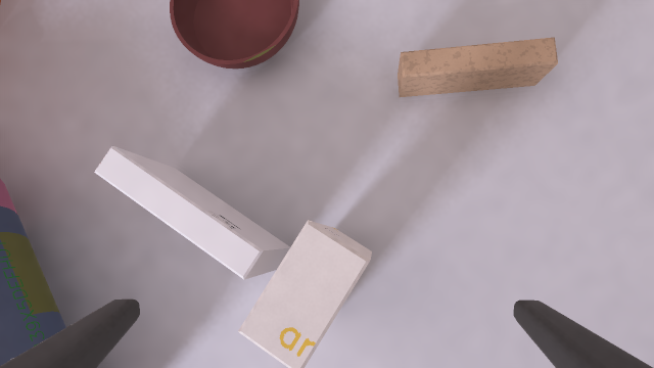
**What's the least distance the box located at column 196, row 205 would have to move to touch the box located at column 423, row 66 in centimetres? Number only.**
8.2

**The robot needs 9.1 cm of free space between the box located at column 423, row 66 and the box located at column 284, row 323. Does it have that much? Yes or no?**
No.

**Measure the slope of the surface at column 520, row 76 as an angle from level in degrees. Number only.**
90

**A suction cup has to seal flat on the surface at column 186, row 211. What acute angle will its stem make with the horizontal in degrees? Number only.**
90

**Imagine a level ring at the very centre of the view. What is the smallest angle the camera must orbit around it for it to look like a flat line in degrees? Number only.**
80

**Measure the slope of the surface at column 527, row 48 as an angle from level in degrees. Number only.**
0

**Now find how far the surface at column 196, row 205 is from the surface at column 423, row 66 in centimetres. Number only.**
9.9

